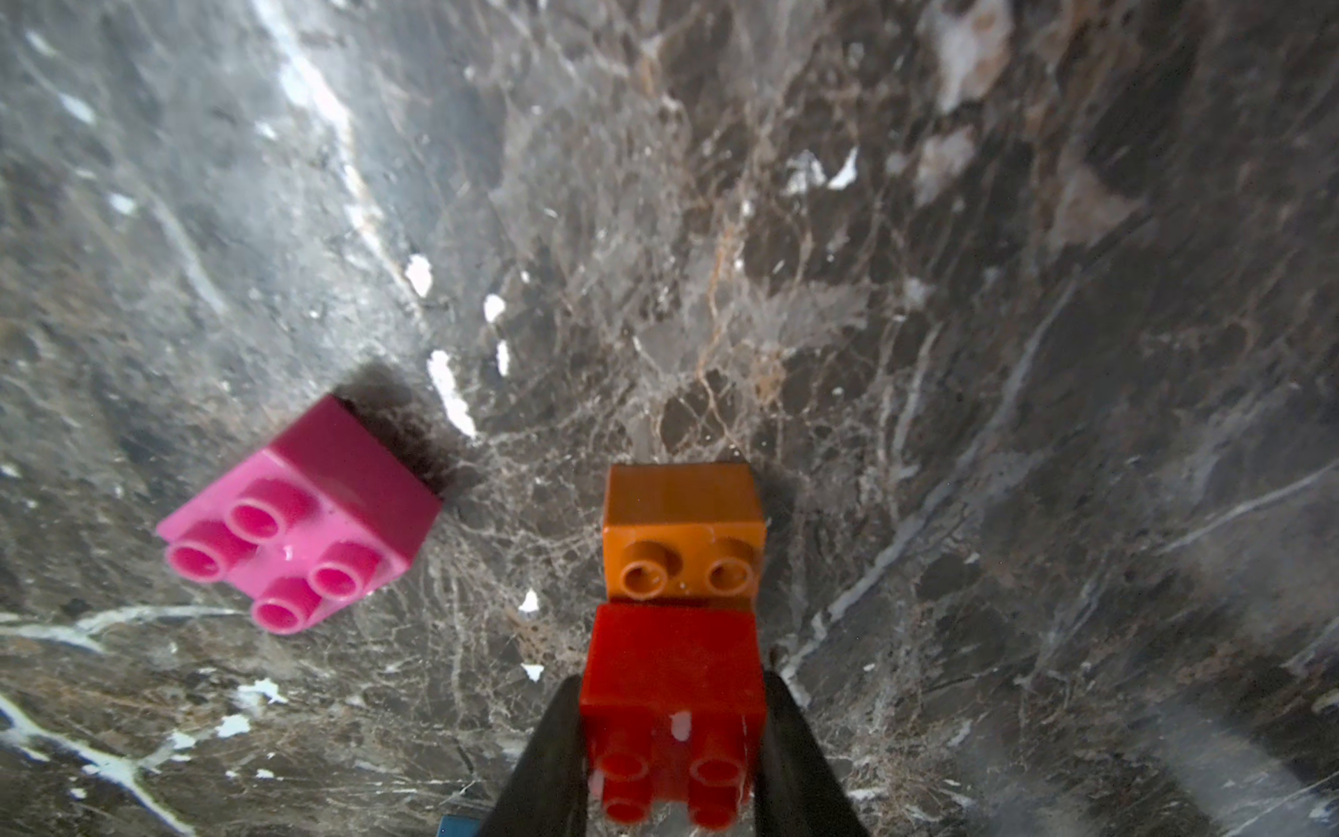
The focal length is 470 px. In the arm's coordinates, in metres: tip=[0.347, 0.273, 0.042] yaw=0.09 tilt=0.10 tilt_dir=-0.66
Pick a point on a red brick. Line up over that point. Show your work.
Red brick: pixel (674, 714)
Where the gripper would land: (665, 697)
Offset right in the image ≈ 0.001 m
Offset up in the image ≈ 0.013 m, after correcting for the viewing angle (in raw pixels, the point is below the landing spot)
Image right, in the arm's axes = (cos(yaw), sin(yaw)) = (cos(0.09), sin(0.09)) = (0.996, 0.090)
Image up, in the arm's axes = (-sin(yaw), cos(yaw)) = (-0.090, 0.996)
Move = offset right * image right + offset up * image up = 0.001 * (0.996, 0.090) + 0.013 * (-0.090, 0.996) = (0.000, 0.013) m
Goal = tip + move = (0.347, 0.273) + (0.000, 0.013) = (0.347, 0.286) m
Distance to move = sqrt(0.000^2 + 0.013^2) = 0.013 m
Lined up before the move (within 0.02 m)? 0.013 < 0.02, so yes
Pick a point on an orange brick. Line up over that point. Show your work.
Orange brick: pixel (684, 521)
Where the gripper would land: (665, 697)
Offset right in the image ≈ 0.004 m
Offset up in the image ≈ 0.033 m
Image right, in the arm's axes = (cos(yaw), sin(yaw)) = (cos(0.09), sin(0.09)) = (0.996, 0.090)
Image up, in the arm's axes = (-sin(yaw), cos(yaw)) = (-0.090, 0.996)
Move = offset right * image right + offset up * image up = 0.004 * (0.996, 0.090) + 0.033 * (-0.090, 0.996) = (0.001, 0.033) m
Goal = tip + move = (0.347, 0.273) + (0.001, 0.033) = (0.348, 0.306) m
Distance to move = sqrt(0.001^2 + 0.033^2) = 0.033 m
Lined up before the move (within 0.02 m)? 0.033 >= 0.02, so no
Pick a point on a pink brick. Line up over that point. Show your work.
Pink brick: pixel (305, 515)
Where the gripper would land: (665, 697)
Offset right in the image ≈ -0.064 m
Offset up in the image ≈ 0.036 m
Image right, in the arm's axes = (cos(yaw), sin(yaw)) = (cos(0.09), sin(0.09)) = (0.996, 0.090)
Image up, in the arm's axes = (-sin(yaw), cos(yaw)) = (-0.090, 0.996)
Move = offset right * image right + offset up * image up = -0.064 * (0.996, 0.090) + 0.036 * (-0.090, 0.996) = (-0.067, 0.030) m
Goal = tip + move = (0.347, 0.273) + (-0.067, 0.030) = (0.280, 0.303) m
Distance to move = sqrt((-0.067)^2 + 0.030^2) = 0.073 m
Lined up before the move (within 0.02 m)? 0.073 >= 0.02, so no
